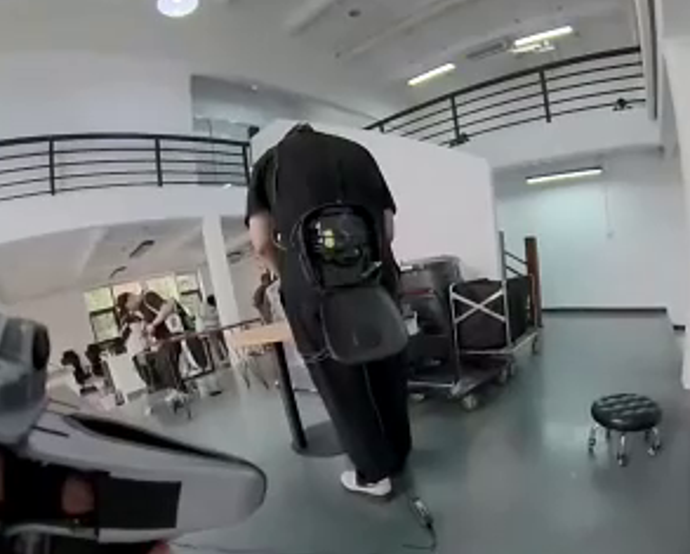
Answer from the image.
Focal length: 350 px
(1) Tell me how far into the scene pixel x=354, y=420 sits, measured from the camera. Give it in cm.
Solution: Approximately 126.7 cm.
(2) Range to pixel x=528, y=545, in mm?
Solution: I'd estimate 810 mm.
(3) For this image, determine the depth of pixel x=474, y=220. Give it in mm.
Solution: Its depth is about 3458 mm.
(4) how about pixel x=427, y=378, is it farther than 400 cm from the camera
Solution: no
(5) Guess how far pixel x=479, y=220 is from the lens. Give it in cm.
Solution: It's 344.2 cm away.
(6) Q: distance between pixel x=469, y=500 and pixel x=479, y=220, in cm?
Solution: Around 285.0 cm.
